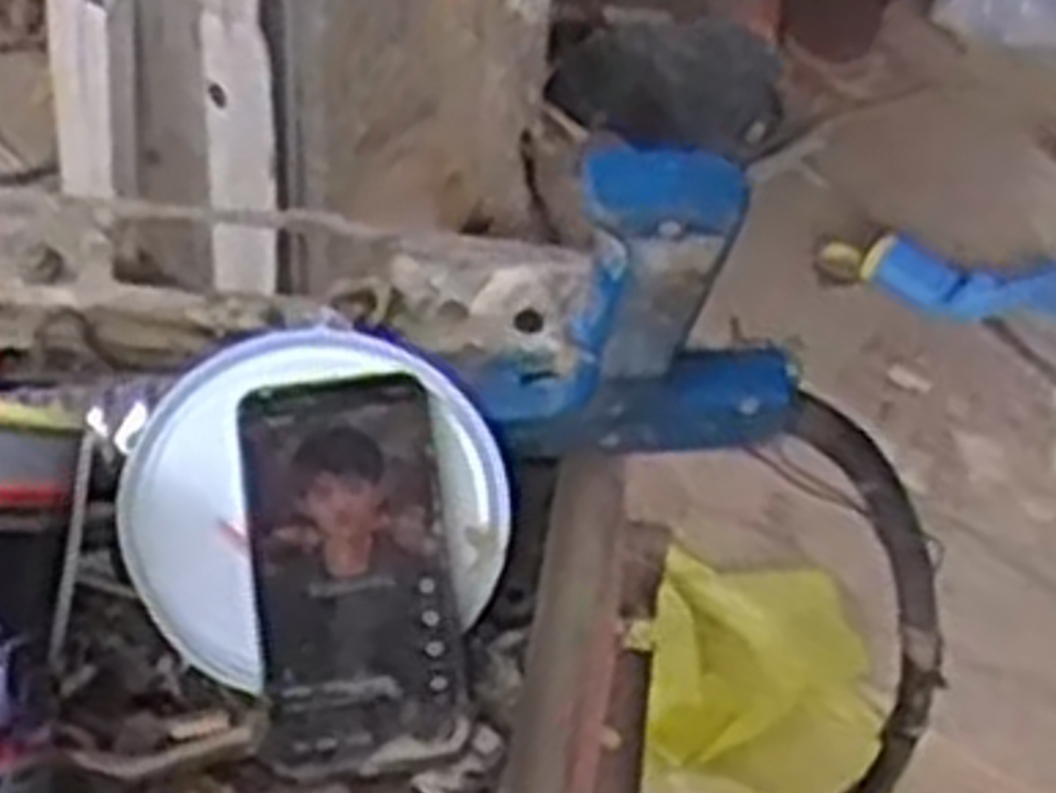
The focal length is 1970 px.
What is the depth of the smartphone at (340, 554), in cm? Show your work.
Edges: (337, 378), (366, 776)
Actual size across the view ≈ 15.6 cm
Size in pixels = √((366 - 337)² + (776 - 378)²) = 399 px
Depth = focal length · actual size / size in pixels = 1970 · 15.6 / 399 = 77.0 cm
